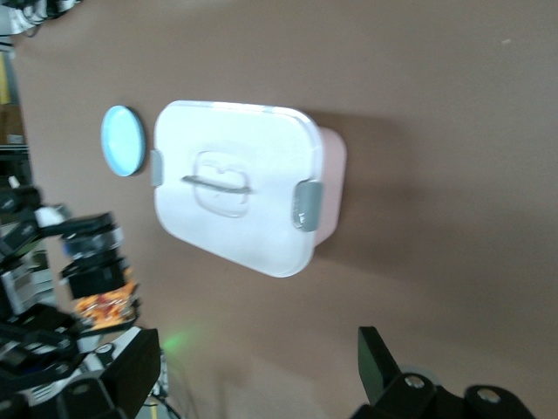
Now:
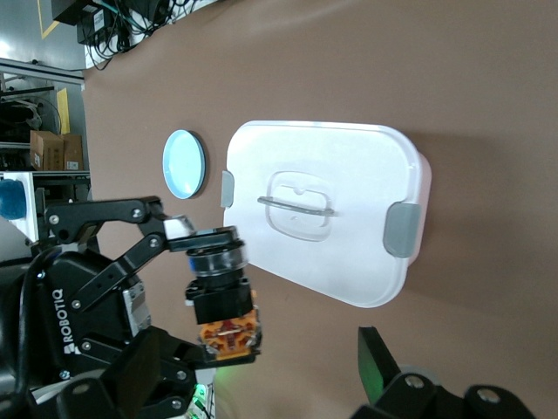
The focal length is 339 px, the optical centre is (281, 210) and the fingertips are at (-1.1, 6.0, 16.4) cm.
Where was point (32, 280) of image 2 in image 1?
out of view
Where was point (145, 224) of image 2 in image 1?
[19, 213]
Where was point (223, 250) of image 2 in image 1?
[95, 233]
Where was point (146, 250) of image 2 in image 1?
[20, 237]
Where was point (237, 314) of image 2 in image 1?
[107, 289]
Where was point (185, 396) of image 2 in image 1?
[71, 361]
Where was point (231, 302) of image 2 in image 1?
[102, 279]
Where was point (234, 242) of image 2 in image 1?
[104, 226]
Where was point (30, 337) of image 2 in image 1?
out of view
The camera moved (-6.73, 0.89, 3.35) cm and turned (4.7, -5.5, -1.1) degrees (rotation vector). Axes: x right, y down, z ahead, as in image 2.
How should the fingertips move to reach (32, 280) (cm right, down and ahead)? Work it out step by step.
In image 1: out of view, so can't triangulate
Depth ~ 19.1 cm
Right of the camera ~ -14.2 cm
Down from the camera ~ 4.0 cm
Offset = (right, down, depth) - fingertips = (-14.2, 4.0, 19.1) - (-1.1, 6.0, 16.4) = (-13.1, -2.0, 2.7) cm
Would closing now pinch that exact spot? no
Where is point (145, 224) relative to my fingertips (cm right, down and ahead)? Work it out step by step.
In image 1: (19, 213)
Lens distortion: small
Without the rotation = (19, 213) rotated by (-4.7, 5.5, 1.1) degrees = (67, 235)
Disparity in x = 67 - 145 = -78 px
Pixels from centre = 67 - 281 = -214 px
Depth = (focal length * move right - pixels from centre * move ahead) / disparity = (339 * (-6.73) - (-214) * 3.35) / (-78) = (-2281.47 - (-716.9)) / (-78) = -1564.57 / (-78) = 20.1 cm
Right of the camera = (x - centre x) * depth / focal length = (145 - 281) * 20.1 / 339 = -8.1 cm
Down from the camera = (y - centre y) * depth / focal length = (224 - 210) * 20.1 / 339 = 0.8 cm
Offset = (right, down, depth) - fingertips = (-8.1, 0.8, 20.1) - (-1.1, 6.0, 16.4) = (-7.0, -5.2, 3.7) cm
Would closing now pinch that exact spot? no
